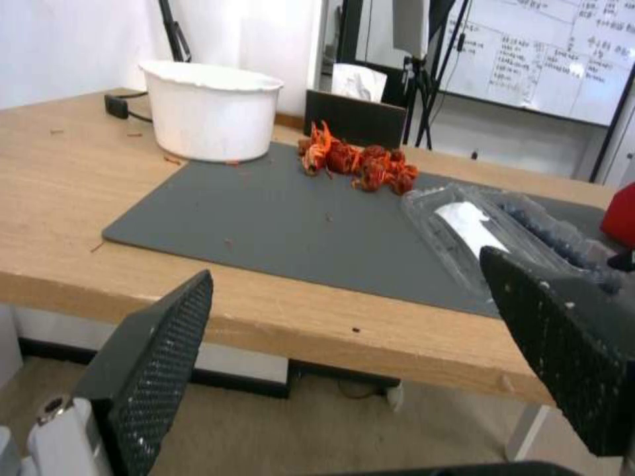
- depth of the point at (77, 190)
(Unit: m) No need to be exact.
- 0.36 meters.
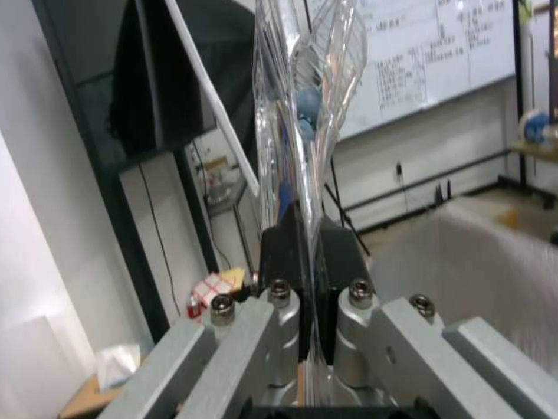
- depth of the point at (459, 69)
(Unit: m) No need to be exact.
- 2.22 meters.
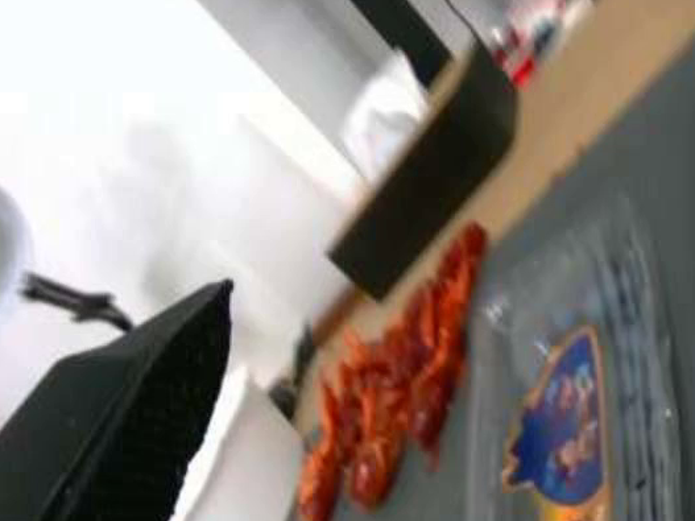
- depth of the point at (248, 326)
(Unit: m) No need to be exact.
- 0.98 meters.
